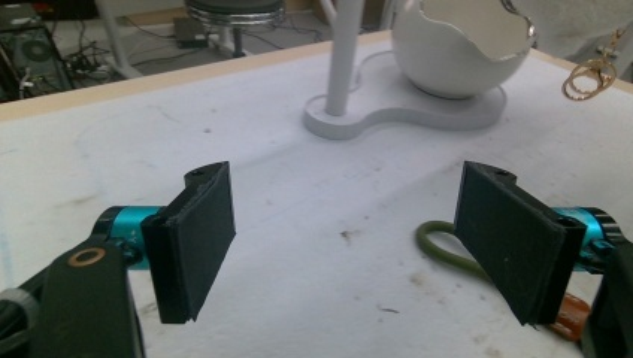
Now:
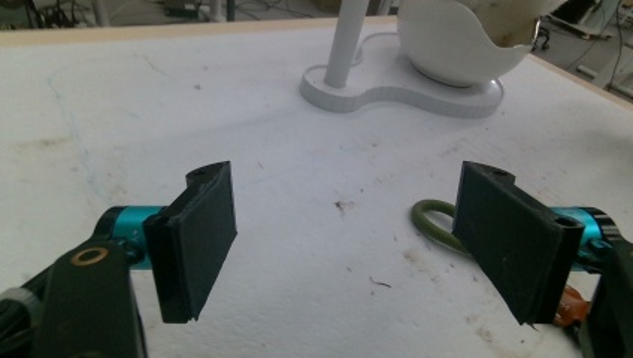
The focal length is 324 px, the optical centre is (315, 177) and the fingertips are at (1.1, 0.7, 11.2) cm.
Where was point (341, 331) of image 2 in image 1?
out of view
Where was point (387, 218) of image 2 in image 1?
[392, 243]
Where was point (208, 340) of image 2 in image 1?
out of view
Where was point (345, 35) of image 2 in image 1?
[340, 60]
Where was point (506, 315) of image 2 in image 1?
[515, 332]
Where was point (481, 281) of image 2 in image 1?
[489, 299]
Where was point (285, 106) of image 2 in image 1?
[291, 140]
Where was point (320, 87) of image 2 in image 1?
[321, 118]
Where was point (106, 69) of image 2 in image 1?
[124, 123]
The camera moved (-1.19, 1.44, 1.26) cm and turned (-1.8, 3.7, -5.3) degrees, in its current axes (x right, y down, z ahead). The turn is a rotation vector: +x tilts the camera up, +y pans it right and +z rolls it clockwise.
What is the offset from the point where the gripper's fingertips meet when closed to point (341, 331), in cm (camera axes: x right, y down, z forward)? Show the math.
In image 1: out of view, so can't triangulate
Depth ≈ 14.2 cm
Right of the camera = (x - centre x) · depth / focal length = (341 - 315) · 14.2 / 324 = 1.1 cm
Down from the camera = (y - centre y) · depth / focal length = (331 - 177) · 14.2 / 324 = 6.7 cm
From the fingertips = (right, down, depth) - fingertips = (1.1, 6.7, 14.2) - (1.1, 0.7, 11.2) = (0.0, 6.0, 3.0) cm
Between the fingers? no
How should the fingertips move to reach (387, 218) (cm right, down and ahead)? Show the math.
In image 1: (392, 243)
Lens distortion: small
Corrected for the turn = (392, 243) rotated by (1.8, -3.7, 5.3) degrees = (364, 237)
Parallax in x = 364 - 387 = -23 px
Pixels from centre = 364 - 315 = 49 px
Depth = (focal length · move right - pixels from centre · move ahead) / parallax = (324 · (-1.19) - 49 · 1.26) / (-23) = (-385.56 - 61.74) / (-23) = -447.3 / (-23) = 19.4 cm
Right of the camera = (x - centre x) · depth / focal length = (387 - 315) · 19.4 / 324 = 4.3 cm
Down from the camera = (y - centre y) · depth / focal length = (218 - 177) · 19.4 / 324 = 2.5 cm
From the fingertips = (right, down, depth) - fingertips = (4.3, 2.5, 19.4) - (1.1, 0.7, 11.2) = (3.2, 1.8, 8.2) cm
Between the fingers? no
